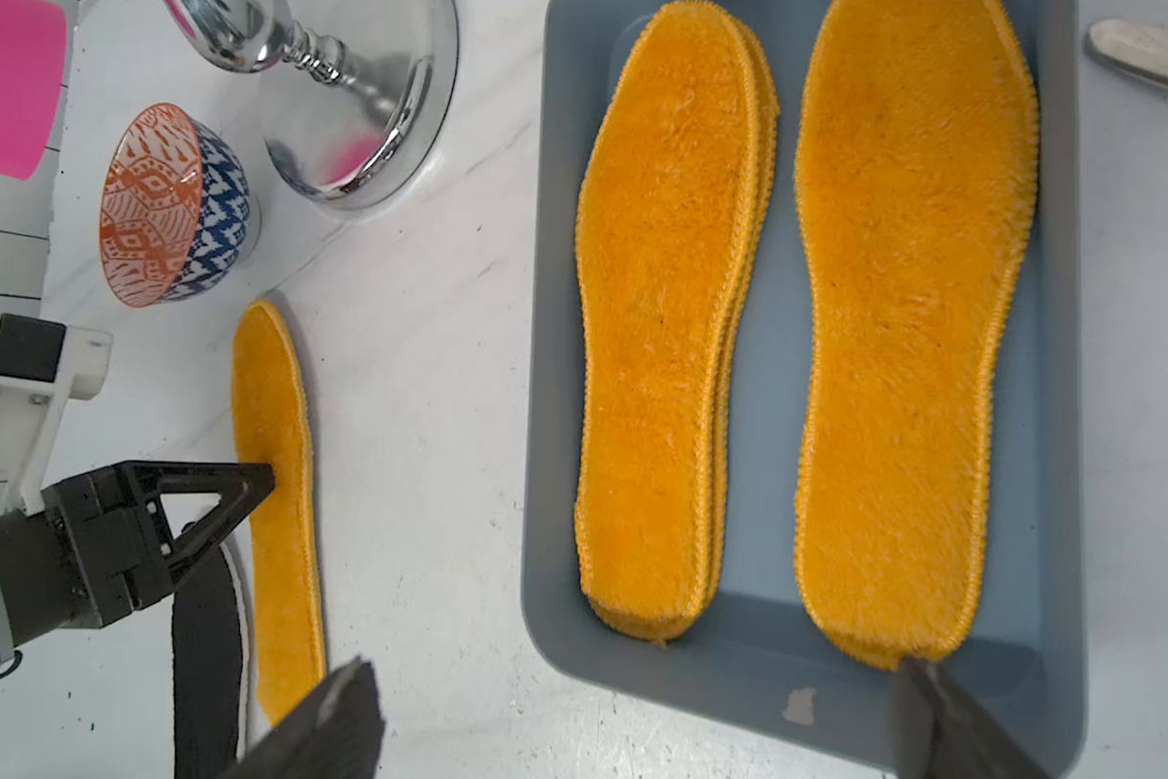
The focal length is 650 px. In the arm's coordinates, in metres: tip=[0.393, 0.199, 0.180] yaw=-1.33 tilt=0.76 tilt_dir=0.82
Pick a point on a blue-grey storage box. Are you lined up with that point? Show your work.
Blue-grey storage box: pixel (1061, 254)
Where the gripper would land, going straight down: (841, 546)
Gap right in the image ≈ 0.071 m
Gap up in the image ≈ 0.087 m
Image right, in the arm's axes = (cos(yaw), sin(yaw)) = (cos(-1.33), sin(-1.33)) = (0.238, -0.971)
Image up, in the arm's axes = (-sin(yaw), cos(yaw)) = (0.971, 0.238)
Move = gap right * image right + gap up * image up = 0.071 * (0.238, -0.971) + 0.087 * (0.971, 0.238) = (0.101, -0.048) m
Target = tip + move = (0.393, 0.199) + (0.101, -0.048) = (0.494, 0.151) m
Distance to move = sqrt(0.101^2 + (-0.048)^2) = 0.112 m
Lined up (within 0.02 m)? 0.112 >= 0.02, so no
